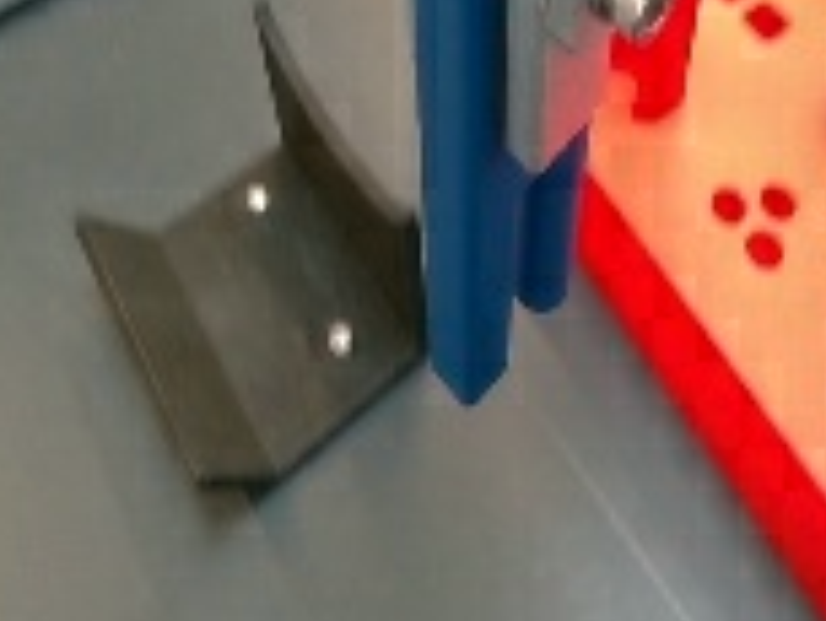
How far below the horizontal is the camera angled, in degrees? 57°.
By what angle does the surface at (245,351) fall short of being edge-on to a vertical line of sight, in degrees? 89°.
